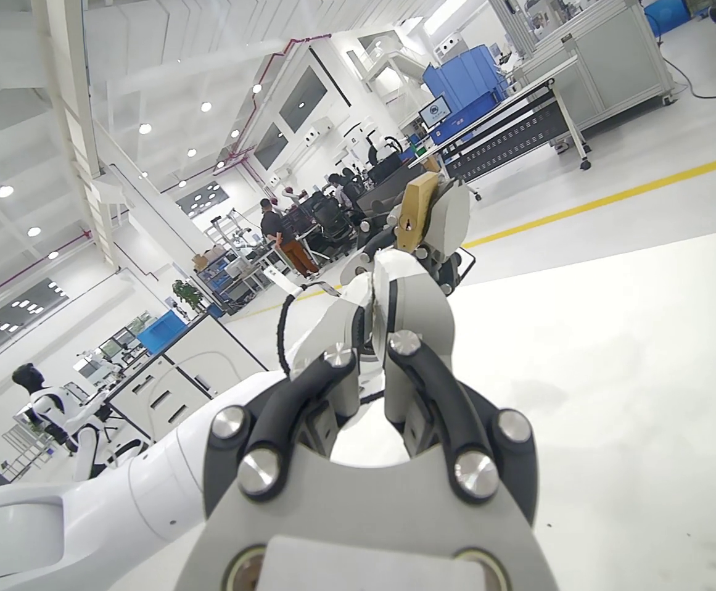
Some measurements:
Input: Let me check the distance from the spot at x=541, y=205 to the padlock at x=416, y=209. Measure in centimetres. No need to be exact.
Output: 256
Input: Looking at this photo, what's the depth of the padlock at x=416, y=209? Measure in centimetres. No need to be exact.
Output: 17
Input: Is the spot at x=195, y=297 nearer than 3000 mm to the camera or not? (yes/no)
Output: No
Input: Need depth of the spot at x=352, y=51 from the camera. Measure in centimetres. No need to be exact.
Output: 502
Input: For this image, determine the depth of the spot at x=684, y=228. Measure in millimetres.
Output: 1202
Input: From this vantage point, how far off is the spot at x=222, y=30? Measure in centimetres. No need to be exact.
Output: 360
